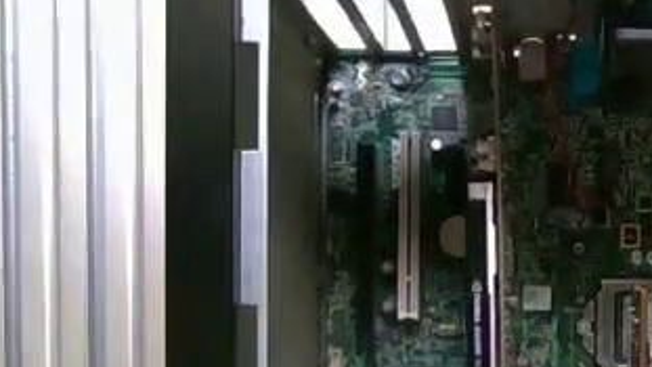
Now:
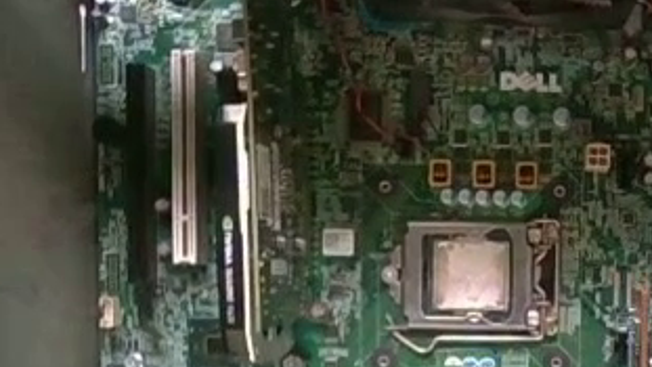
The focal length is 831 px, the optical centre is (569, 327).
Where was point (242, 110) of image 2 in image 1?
[489, 188]
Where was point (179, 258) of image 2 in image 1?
[403, 314]
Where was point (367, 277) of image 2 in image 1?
[562, 329]
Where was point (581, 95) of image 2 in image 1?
out of view
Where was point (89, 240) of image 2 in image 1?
[320, 297]
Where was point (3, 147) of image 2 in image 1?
[278, 221]
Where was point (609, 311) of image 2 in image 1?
out of view
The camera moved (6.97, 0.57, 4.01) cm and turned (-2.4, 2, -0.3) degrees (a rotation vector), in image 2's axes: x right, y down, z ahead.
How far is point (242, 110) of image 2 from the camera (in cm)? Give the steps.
Same point in image 1: (489, 188)
Lens distortion: small
With the camera's turn undone = (489, 188) rotated by (2.4, -2, 0.3) degrees = (460, 151)
Parallax in x = 460 - 242 = 218 px
Pixels from centre = 460 - 569 = -109 px
Depth = (focal length * move right - pixels from centre * move ahead) / parallax = (831 * 6.97 - (-109) * 4.01) / 218 = (5792.07 - (-437.09)) / 218 = 6229.16 / 218 = 28.6 cm
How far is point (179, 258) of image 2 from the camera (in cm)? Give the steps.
Same point in image 1: (403, 314)
Lens distortion: small
With the camera's turn undone = (403, 314) rotated by (2.4, -2, 0.3) degrees = (372, 278)
Parallax in x = 372 - 179 = 193 px
Pixels from centre = 372 - 569 = -197 px
Depth = (focal length * move right - pixels from centre * move ahead) / parallax = (831 * 6.97 - (-197) * 4.01) / 193 = (5792.07 - (-789.97)) / 193 = 6582.04 / 193 = 34.1 cm
